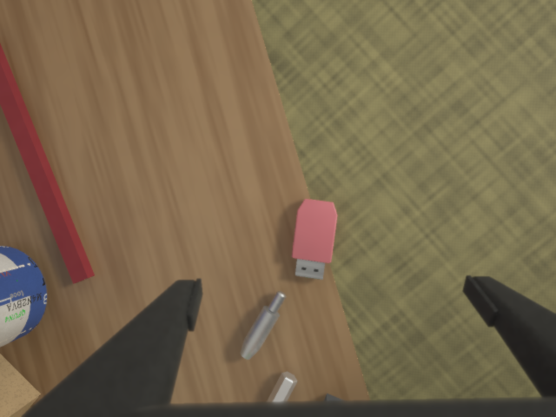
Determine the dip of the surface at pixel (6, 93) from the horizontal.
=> 1°
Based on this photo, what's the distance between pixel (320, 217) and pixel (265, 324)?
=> 60 mm
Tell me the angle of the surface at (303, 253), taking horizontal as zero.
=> 0°
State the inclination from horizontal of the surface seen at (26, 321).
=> 90°
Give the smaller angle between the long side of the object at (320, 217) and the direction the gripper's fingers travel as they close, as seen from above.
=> 82°
